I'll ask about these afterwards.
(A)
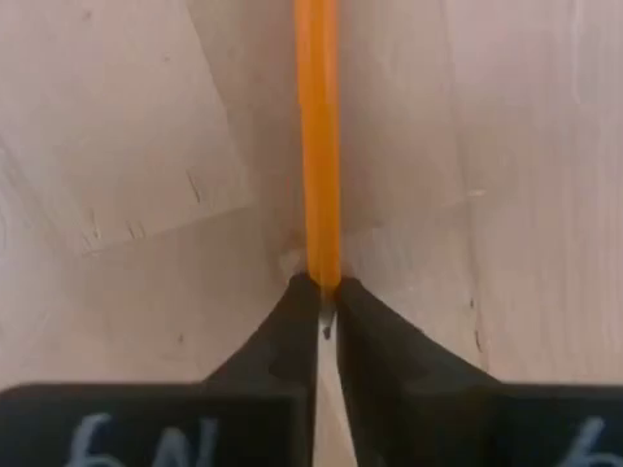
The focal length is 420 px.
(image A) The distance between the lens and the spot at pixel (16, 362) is 9.4 centimeters.
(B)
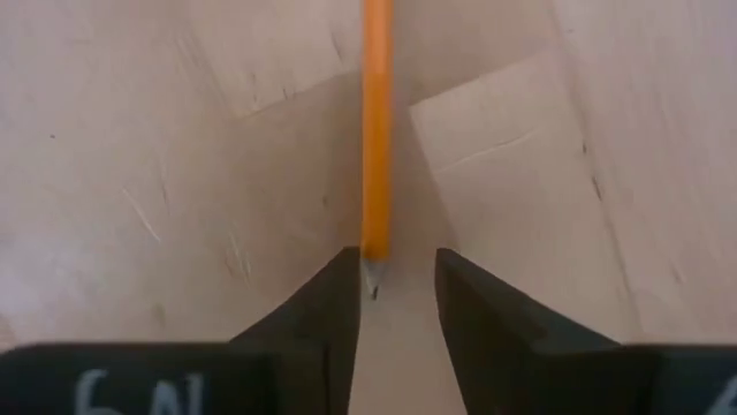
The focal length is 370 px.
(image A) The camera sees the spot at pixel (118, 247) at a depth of 8.3 centimeters.
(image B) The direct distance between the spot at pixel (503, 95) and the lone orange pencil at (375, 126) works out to 3.7 centimeters.
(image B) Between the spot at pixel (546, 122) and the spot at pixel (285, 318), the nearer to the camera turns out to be the spot at pixel (285, 318).
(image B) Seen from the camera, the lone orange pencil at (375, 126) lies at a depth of 10.2 centimeters.
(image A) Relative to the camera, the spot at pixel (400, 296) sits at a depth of 9.7 centimeters.
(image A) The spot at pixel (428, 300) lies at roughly 9.8 centimeters from the camera.
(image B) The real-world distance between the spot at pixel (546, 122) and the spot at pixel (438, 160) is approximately 3.3 centimeters.
